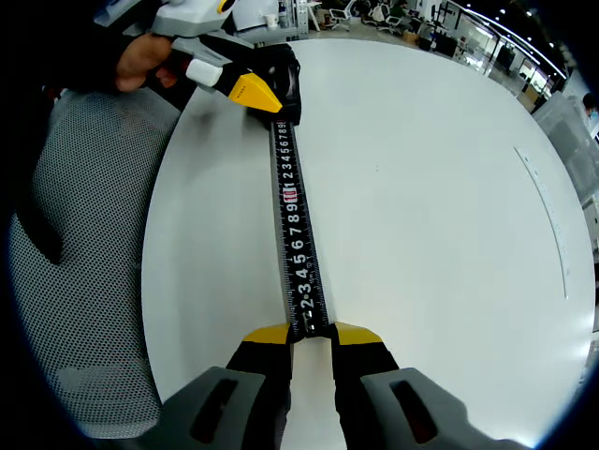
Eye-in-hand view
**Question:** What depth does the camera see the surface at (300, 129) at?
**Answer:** approximately 19.3 cm

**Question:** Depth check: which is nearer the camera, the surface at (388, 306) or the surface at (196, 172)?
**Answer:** the surface at (388, 306)

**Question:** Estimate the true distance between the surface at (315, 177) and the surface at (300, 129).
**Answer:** approximately 6.7 cm

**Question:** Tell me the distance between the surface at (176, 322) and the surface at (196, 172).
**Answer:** approximately 15.0 cm

